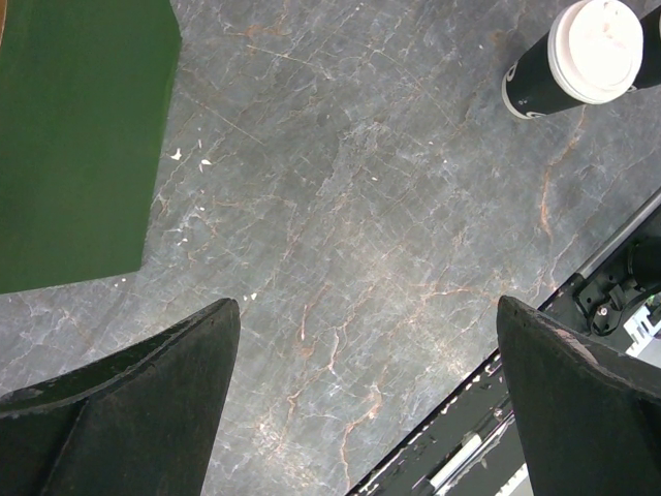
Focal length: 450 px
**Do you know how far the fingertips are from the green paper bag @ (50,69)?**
roughly 0.151 m

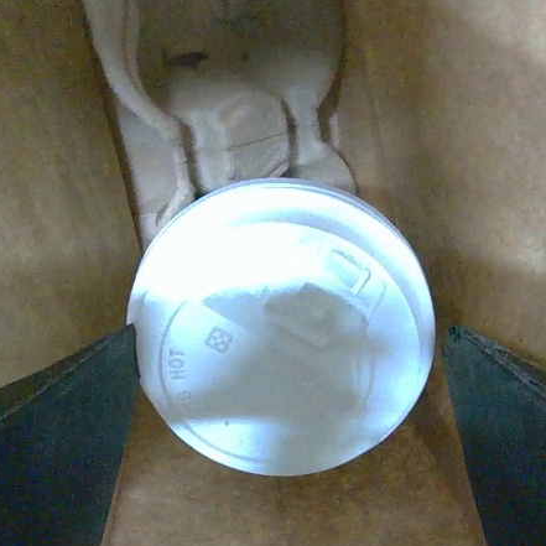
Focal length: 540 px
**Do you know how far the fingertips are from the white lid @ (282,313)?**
roughly 0.019 m

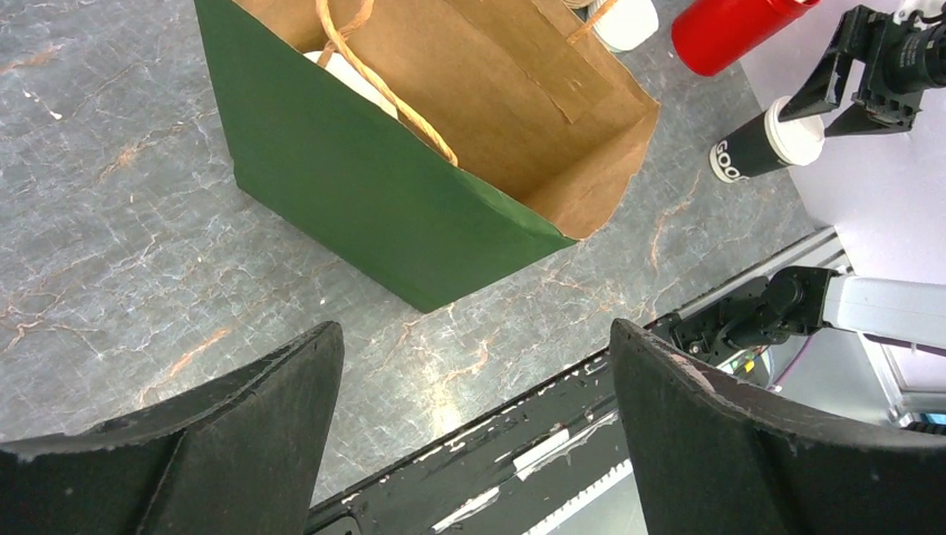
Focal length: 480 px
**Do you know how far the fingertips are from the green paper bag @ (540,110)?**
roughly 0.223 m

